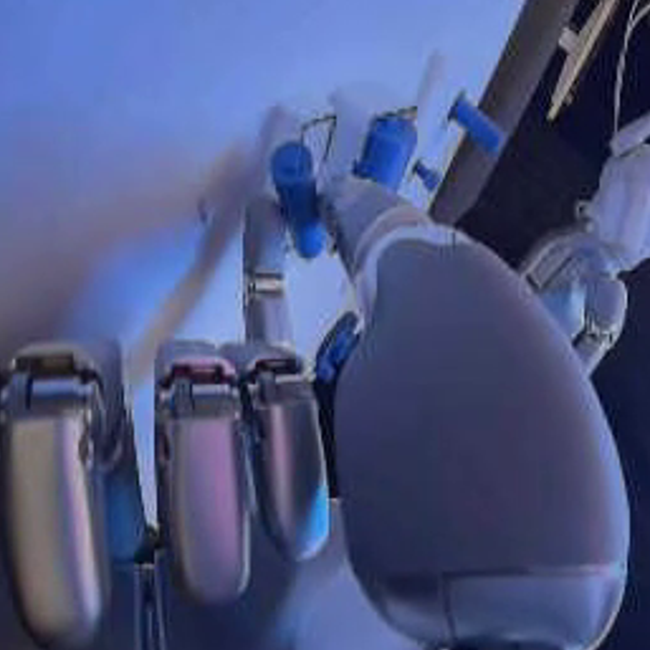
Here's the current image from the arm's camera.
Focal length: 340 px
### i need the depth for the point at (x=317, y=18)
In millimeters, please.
Roughly 102 millimeters from the viewpoint.

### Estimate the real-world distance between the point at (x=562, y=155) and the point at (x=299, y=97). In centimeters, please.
It's about 171.3 centimeters.

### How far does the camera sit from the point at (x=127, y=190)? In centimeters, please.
About 8.9 centimeters from the camera.

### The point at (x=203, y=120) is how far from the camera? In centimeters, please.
9.6 centimeters or so.

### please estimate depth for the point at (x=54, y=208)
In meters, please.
The depth is 0.073 meters.

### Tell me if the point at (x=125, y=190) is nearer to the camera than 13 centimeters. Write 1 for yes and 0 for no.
1

